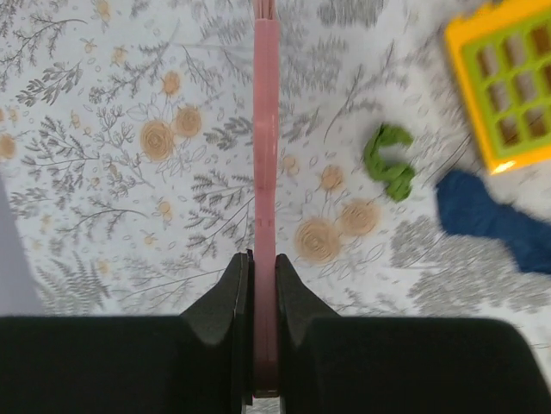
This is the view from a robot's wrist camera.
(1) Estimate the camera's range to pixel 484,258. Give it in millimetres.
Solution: 272 mm.
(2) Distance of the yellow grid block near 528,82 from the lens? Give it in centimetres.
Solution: 21.8 cm.
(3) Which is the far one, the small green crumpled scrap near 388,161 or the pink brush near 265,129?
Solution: The small green crumpled scrap.
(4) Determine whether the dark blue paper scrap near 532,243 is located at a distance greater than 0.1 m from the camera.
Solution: Yes.
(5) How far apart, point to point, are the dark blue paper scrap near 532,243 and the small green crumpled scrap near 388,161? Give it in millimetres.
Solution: 111 mm.
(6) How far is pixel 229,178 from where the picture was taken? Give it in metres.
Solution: 0.337 m.
